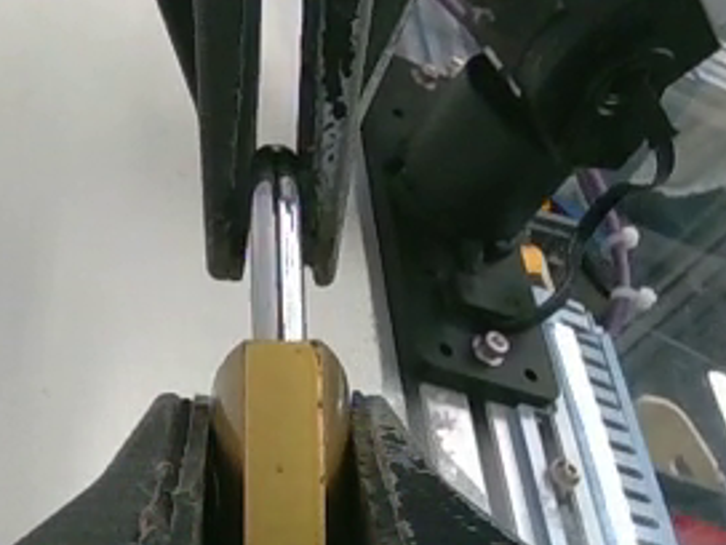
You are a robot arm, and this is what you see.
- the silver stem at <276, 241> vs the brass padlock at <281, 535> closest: brass padlock
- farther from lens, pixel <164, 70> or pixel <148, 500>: pixel <164, 70>
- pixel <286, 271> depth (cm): 13.0
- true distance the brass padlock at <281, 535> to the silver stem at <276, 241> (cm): 3.9
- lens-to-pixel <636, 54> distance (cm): 36.2
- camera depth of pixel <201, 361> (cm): 33.0
